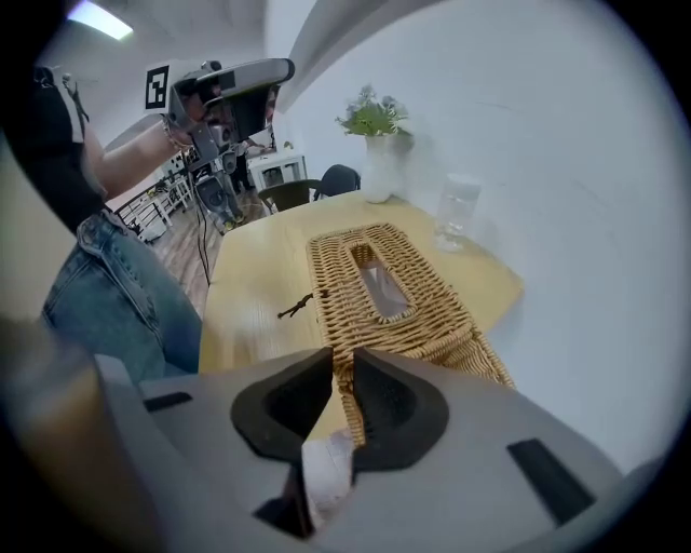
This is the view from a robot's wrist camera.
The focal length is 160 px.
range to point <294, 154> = 1560mm
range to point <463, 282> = 265mm
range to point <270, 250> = 386mm
